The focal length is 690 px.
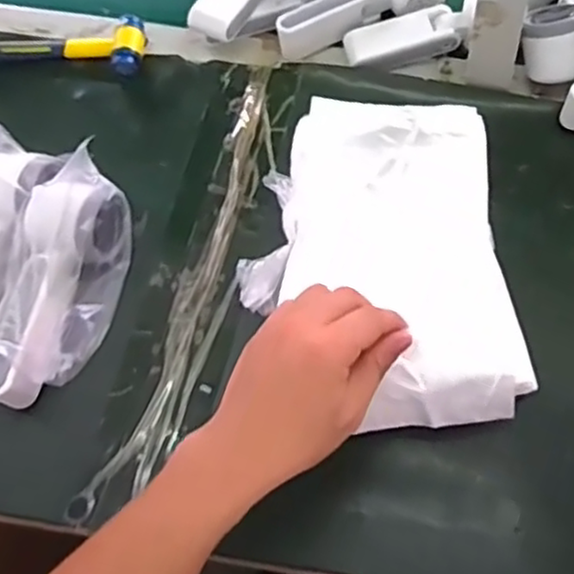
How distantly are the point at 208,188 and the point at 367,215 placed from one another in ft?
0.518

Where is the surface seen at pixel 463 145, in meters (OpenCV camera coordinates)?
(0.137, -0.110, 0.513)

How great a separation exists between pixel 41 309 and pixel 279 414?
0.228 m

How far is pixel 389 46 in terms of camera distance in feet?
1.973

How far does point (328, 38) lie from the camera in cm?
63.1

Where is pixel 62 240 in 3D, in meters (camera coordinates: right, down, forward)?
(-0.154, -0.035, 0.518)

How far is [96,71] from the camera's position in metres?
0.658

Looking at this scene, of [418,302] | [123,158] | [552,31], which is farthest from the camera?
[123,158]

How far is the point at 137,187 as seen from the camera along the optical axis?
59.7 cm

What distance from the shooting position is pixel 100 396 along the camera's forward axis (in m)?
0.531

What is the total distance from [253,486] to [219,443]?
0.095ft

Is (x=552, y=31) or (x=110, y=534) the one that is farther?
(x=552, y=31)

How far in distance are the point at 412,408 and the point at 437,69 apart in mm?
327

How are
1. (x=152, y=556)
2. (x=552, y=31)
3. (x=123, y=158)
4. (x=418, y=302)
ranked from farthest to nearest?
(x=123, y=158) → (x=552, y=31) → (x=418, y=302) → (x=152, y=556)

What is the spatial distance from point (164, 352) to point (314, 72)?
0.278 meters

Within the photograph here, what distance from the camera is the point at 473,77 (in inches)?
22.64

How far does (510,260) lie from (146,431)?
11.61 inches

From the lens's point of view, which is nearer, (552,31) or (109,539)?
(109,539)

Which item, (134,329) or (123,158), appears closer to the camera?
(134,329)

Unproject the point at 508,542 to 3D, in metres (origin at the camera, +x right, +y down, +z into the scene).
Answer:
(0.147, 0.168, 0.449)

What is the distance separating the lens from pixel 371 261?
0.494 metres

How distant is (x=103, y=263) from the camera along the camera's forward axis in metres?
0.562

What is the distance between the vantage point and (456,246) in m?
0.490
